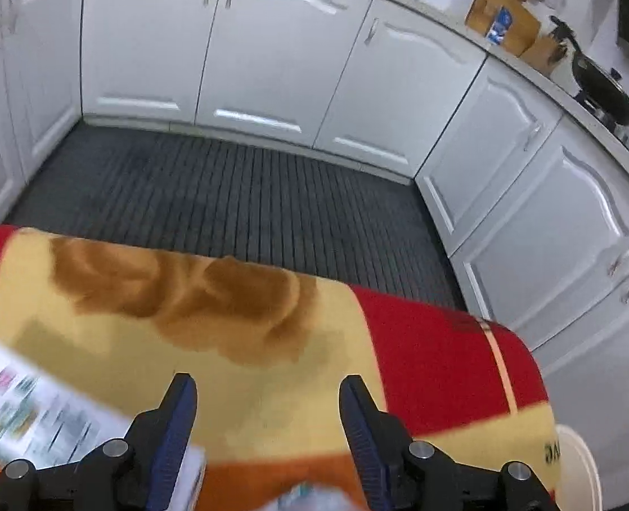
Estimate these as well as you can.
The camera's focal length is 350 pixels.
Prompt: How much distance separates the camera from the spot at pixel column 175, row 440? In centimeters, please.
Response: Approx. 7.8 cm

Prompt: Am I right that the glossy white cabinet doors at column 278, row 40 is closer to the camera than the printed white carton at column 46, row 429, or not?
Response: Nope

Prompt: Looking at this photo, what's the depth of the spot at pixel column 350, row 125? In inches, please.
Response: Approx. 49.6 in

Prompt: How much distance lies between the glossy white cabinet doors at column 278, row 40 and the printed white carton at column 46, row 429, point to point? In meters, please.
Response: Approx. 1.177 m

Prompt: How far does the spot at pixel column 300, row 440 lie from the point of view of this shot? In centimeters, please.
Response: Approx. 16.7 cm

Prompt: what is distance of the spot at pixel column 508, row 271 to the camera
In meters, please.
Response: Approx. 0.890 m

